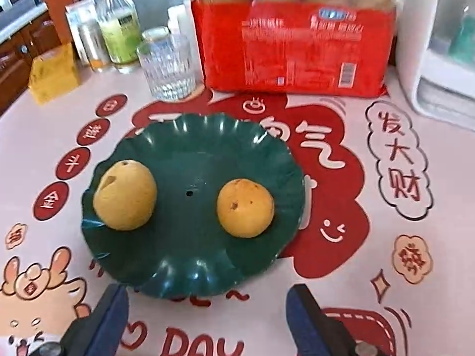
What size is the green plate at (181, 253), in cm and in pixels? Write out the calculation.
Actual size ≈ 23.5 cm
Edges: (95, 258), (290, 151)
Apparent size = sqrt((290 - 95)^2 + (258 - 151)^2) = 222 px
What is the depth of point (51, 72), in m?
0.52
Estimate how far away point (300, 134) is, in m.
0.38
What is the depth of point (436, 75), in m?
0.31
